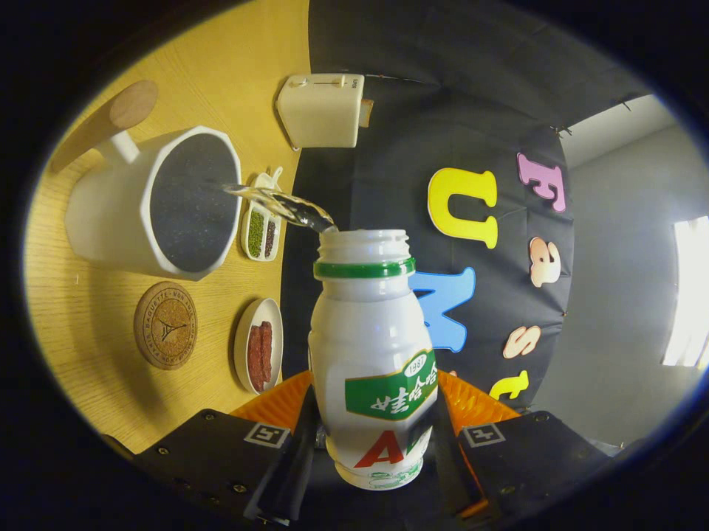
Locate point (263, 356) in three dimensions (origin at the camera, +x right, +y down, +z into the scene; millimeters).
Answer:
(-139, 152, 319)

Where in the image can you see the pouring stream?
(278, 205)

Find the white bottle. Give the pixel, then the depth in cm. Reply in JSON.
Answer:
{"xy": [368, 354], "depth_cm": 7.6}

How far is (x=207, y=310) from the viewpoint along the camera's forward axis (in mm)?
236

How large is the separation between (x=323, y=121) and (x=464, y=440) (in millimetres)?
504

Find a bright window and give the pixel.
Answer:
(698, 287)

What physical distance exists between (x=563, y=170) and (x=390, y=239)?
3.620ft

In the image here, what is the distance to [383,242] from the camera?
0.270 feet

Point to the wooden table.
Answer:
(100, 354)

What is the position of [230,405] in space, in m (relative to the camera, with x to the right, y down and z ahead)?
(-0.176, 0.213, 0.244)

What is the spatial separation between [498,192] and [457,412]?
2.573 ft

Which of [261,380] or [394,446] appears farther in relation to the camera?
[261,380]

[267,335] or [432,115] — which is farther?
[432,115]

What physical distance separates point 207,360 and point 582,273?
1171 millimetres

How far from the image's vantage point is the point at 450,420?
0.238ft

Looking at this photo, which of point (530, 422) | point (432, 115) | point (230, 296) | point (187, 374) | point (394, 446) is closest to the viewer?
point (530, 422)

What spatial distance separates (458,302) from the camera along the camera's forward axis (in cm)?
65.8

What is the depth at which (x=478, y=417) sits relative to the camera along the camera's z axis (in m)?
0.070

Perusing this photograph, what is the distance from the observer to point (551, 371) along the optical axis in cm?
68.0

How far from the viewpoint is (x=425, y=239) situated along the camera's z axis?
65.2cm

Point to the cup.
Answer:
[122,207]

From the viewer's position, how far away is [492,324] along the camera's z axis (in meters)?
0.662
